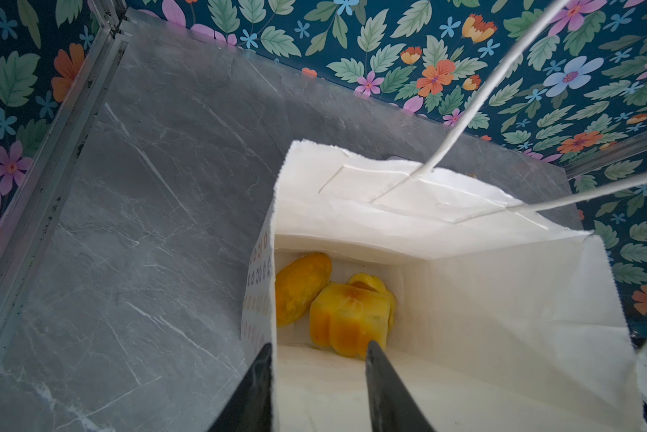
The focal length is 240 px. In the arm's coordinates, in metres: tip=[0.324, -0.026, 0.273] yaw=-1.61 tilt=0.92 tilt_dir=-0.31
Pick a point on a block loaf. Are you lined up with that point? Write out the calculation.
Block loaf: pixel (350, 317)
Spot straight below the gripper: (252, 337)
Error right in the image ~ 0.098 m
Error up in the image ~ 0.020 m
Image right, in the arm's axes = (cos(yaw), sin(yaw)) = (cos(-1.61), sin(-1.61)) = (-0.039, -0.999)
Image up, in the arm's axes = (-sin(yaw), cos(yaw)) = (0.999, -0.039)
Move = error right * image right + error up * image up = 0.098 * (-0.039, -0.999) + 0.020 * (0.999, -0.039) = (0.016, -0.099) m
Target = tip + move = (0.324, -0.026) + (0.016, -0.099) = (0.340, -0.125) m
Length of the move = sqrt(0.016**2 + (-0.099)**2) = 0.100 m
Lined up (within 0.02 m)? 0.100 >= 0.02, so no
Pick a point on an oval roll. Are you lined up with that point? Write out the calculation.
Oval roll: pixel (301, 287)
Spot straight below the gripper: (252, 337)
Error right in the image ~ 0.049 m
Error up in the image ~ 0.054 m
Image right, in the arm's axes = (cos(yaw), sin(yaw)) = (cos(-1.61), sin(-1.61)) = (-0.039, -0.999)
Image up, in the arm's axes = (-sin(yaw), cos(yaw)) = (0.999, -0.039)
Move = error right * image right + error up * image up = 0.049 * (-0.039, -0.999) + 0.054 * (0.999, -0.039) = (0.052, -0.051) m
Target = tip + move = (0.324, -0.026) + (0.052, -0.051) = (0.376, -0.077) m
Length of the move = sqrt(0.052**2 + (-0.051)**2) = 0.073 m
Lined up (within 0.02 m)? 0.073 >= 0.02, so no
